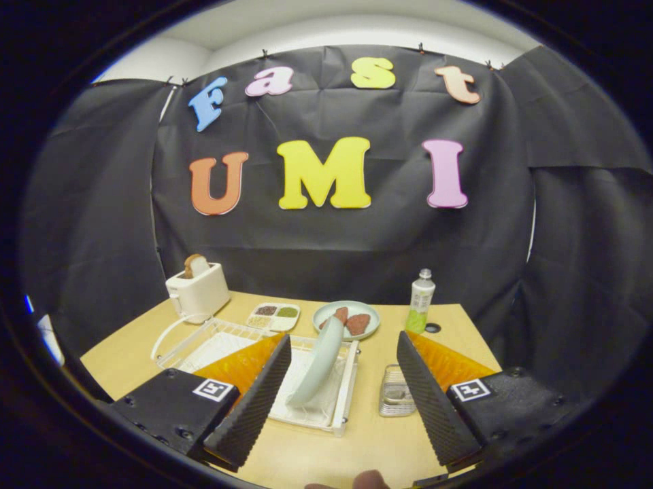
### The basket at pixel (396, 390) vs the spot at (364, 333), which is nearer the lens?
basket at pixel (396, 390)

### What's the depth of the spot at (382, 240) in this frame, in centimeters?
77.1

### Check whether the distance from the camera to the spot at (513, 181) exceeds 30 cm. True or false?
True

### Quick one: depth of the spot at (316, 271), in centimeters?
83.7

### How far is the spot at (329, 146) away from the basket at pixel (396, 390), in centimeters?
83.2

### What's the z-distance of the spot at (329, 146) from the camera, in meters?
0.722

